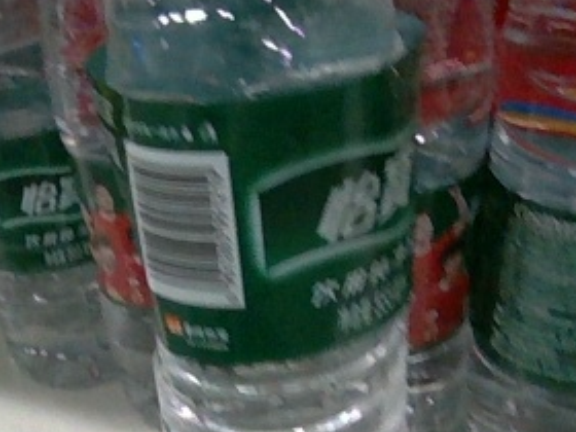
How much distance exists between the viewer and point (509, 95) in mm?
209

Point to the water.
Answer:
(274, 286)

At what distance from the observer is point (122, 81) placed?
0.148 m

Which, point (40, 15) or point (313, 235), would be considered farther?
point (40, 15)

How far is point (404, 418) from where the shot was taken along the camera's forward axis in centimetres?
19.8

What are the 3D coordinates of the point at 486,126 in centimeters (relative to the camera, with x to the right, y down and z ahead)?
(5.0, -2.2, 21.7)

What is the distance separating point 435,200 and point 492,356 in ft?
0.168

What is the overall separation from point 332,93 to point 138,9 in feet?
0.124

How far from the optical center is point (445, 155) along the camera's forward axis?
0.218m

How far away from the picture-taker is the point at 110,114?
0.152 metres

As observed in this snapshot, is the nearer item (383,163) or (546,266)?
(383,163)

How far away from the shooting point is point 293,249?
14.9 centimetres

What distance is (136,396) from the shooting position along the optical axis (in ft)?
1.005

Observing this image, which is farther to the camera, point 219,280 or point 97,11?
point 97,11

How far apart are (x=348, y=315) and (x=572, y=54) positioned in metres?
0.082

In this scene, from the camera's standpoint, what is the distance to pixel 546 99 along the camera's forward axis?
0.659 ft

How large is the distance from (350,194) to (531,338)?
0.098 meters

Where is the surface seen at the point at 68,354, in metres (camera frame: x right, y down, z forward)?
(-0.089, 0.056, 0.324)
